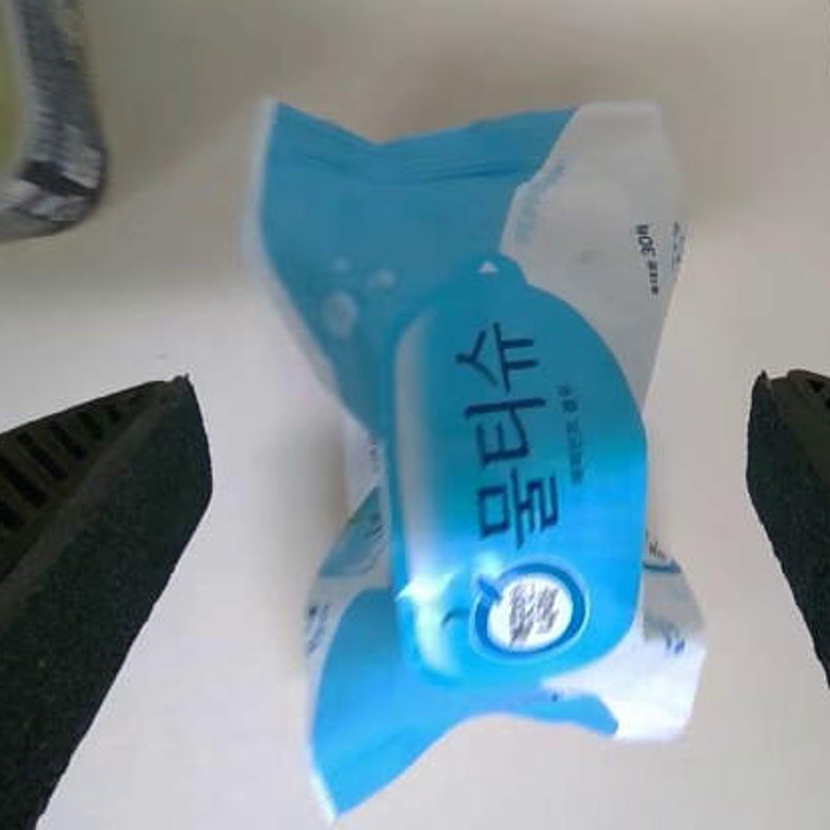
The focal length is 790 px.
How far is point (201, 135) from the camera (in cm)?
17.9
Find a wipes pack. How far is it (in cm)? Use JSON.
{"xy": [474, 277], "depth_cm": 13.3}
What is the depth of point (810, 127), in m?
0.20
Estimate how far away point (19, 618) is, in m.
0.07
